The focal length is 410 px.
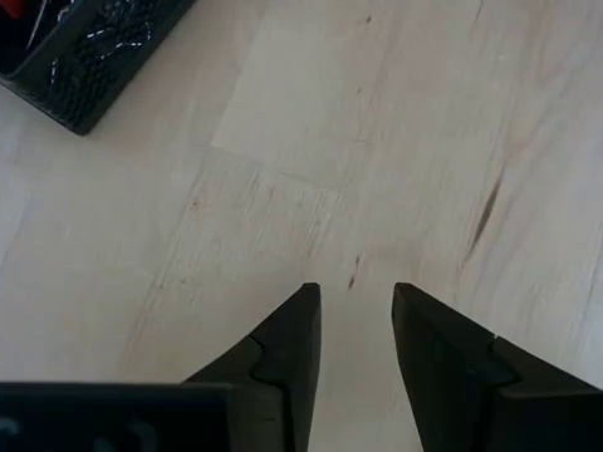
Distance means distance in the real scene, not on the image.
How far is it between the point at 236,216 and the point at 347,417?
0.073 m

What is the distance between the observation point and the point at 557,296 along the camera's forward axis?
13.7cm

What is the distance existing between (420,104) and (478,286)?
6.7 centimetres

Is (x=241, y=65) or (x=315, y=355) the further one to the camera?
(x=241, y=65)

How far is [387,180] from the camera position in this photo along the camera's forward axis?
0.140m

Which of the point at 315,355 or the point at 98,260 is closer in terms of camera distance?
the point at 315,355

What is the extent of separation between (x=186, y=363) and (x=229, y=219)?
0.047 meters

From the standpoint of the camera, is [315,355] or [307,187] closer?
[315,355]

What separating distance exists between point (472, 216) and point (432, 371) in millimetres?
79

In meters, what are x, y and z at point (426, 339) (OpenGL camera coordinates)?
(0.025, -0.022, -0.079)

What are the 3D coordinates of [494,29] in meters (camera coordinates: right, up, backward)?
(0.073, 0.075, -0.152)

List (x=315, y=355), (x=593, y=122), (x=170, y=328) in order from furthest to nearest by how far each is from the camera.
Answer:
1. (x=593, y=122)
2. (x=170, y=328)
3. (x=315, y=355)

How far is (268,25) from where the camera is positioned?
147mm

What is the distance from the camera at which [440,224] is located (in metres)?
0.139

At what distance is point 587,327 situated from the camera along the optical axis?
13.6 centimetres

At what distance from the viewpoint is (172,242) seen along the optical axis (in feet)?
0.434

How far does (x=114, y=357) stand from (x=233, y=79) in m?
0.099

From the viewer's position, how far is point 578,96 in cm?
15.0

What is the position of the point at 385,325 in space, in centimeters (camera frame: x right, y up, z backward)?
(2.7, -3.3, -13.2)

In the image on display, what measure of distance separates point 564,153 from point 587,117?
0.059 ft

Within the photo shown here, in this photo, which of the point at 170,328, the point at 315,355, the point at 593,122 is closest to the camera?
the point at 315,355

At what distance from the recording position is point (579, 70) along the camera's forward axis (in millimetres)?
152

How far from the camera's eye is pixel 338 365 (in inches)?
5.07
